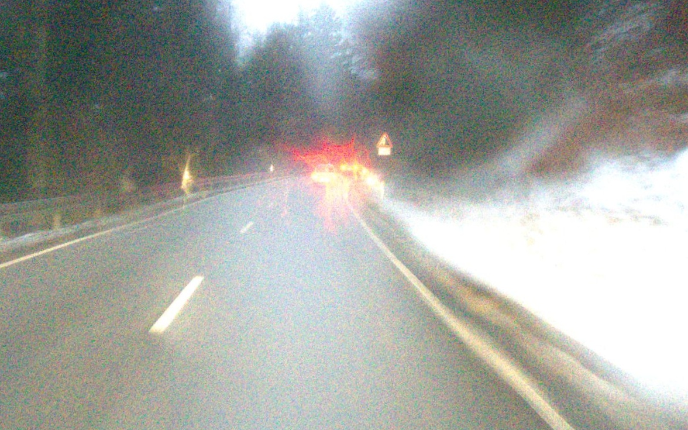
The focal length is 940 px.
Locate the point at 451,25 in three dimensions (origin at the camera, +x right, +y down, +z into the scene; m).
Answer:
(4.31, -7.21, 37.58)

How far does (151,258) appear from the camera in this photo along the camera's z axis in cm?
1458

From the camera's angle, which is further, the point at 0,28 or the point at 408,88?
the point at 408,88

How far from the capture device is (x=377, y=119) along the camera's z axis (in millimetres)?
45479

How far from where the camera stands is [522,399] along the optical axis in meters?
6.64

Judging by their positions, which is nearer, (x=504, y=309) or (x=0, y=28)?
(x=504, y=309)

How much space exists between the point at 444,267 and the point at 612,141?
12.6 feet

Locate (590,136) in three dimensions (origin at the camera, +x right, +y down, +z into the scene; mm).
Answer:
(4506, -1380, 17468)

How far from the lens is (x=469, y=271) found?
12.9 m

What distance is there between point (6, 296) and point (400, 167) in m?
35.9

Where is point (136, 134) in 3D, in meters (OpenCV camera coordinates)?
(-9.93, -3.64, 44.63)

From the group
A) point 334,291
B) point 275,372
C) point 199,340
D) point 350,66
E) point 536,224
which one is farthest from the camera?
point 350,66

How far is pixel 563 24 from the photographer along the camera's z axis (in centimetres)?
2567

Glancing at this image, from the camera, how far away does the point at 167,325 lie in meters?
8.84

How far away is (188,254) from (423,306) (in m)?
6.29

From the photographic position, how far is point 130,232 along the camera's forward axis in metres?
19.9

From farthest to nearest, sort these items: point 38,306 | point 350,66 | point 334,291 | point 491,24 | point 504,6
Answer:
point 350,66 → point 491,24 → point 504,6 → point 334,291 → point 38,306

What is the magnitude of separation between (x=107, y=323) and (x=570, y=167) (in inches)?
418

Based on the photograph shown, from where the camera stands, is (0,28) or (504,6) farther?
(504,6)

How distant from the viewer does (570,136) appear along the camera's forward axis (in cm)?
1787

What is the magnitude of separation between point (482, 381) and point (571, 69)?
17261 millimetres

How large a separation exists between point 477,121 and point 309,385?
22737mm

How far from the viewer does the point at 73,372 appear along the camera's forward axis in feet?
22.3
